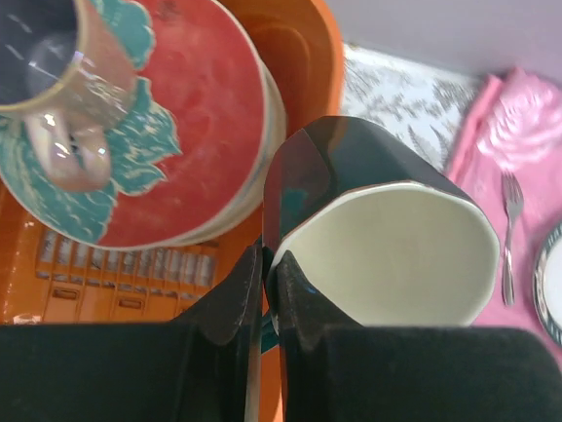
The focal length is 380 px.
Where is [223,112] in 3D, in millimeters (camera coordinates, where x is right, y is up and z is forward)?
(-46, 78, 302)

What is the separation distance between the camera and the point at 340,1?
39.9 centimetres

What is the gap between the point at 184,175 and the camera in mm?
303

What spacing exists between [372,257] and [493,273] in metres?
0.044

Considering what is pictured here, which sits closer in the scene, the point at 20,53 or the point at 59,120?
the point at 59,120

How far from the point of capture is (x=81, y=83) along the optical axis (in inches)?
7.96

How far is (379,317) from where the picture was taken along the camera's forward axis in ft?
0.527

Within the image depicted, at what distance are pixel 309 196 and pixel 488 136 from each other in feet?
1.411

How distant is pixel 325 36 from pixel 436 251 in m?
0.204

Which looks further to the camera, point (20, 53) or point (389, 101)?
point (389, 101)

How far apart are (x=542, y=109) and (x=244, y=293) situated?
1.725 ft

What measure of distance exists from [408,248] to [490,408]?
0.408 ft

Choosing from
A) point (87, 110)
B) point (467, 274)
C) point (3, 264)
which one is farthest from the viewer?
point (3, 264)

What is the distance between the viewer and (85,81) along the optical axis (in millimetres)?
204

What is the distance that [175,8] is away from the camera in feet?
0.978

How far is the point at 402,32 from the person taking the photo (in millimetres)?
437

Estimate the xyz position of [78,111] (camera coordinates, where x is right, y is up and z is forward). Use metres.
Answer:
(-0.119, 0.059, 0.221)

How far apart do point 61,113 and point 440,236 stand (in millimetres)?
201

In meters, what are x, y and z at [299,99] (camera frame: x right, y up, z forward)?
(0.017, 0.100, 0.344)

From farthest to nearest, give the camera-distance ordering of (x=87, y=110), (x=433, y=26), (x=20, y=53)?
(x=433, y=26) → (x=20, y=53) → (x=87, y=110)

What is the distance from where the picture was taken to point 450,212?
134 millimetres

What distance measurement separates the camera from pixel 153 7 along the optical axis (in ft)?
0.978
